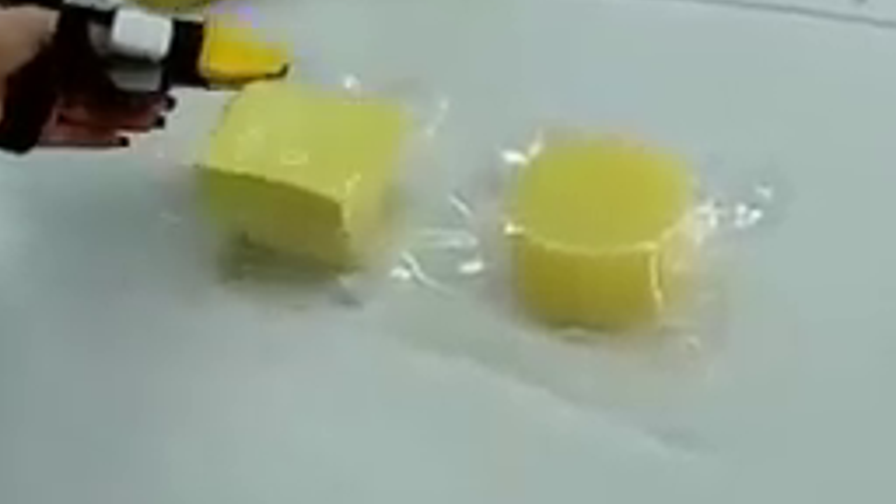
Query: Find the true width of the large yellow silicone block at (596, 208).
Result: To grasp the large yellow silicone block at (596, 208), the gripper must open about 7.4 centimetres.
